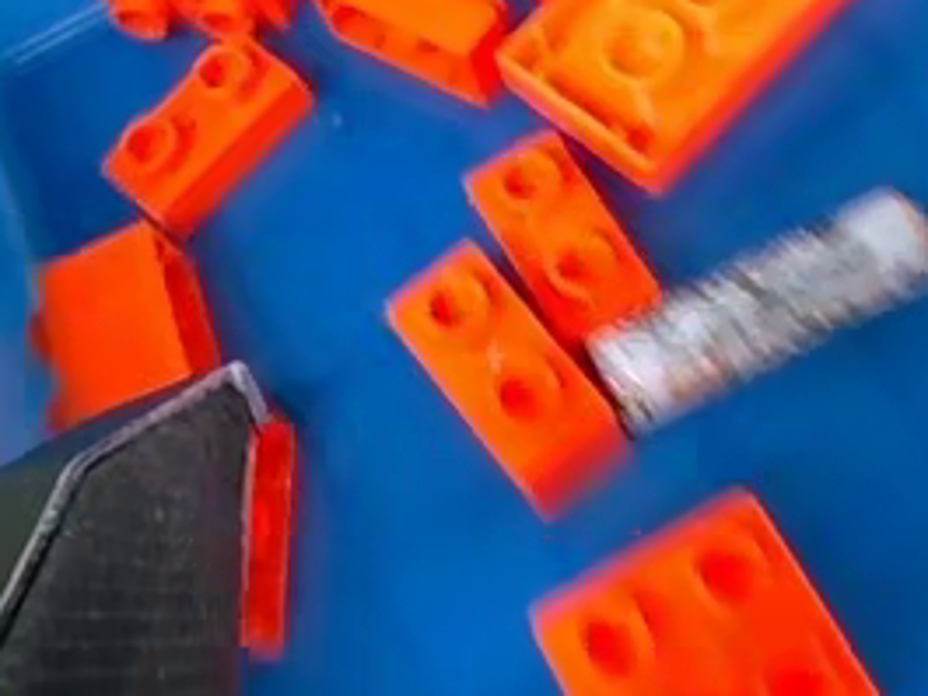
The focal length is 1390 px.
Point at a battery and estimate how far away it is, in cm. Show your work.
Pixel: (814, 281)
Edges: (743, 255), (793, 355)
Size in the image = sqrt((793 - 743)^2 + (355 - 255)^2) = 112 px
Actual size ≈ 1.5 cm
Depth = focal length * actual size / size in the image = 1390 * 1.5 / 112 = 18.6 cm
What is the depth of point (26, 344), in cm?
19.1
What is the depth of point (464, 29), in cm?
19.7
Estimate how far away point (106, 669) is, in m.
0.074
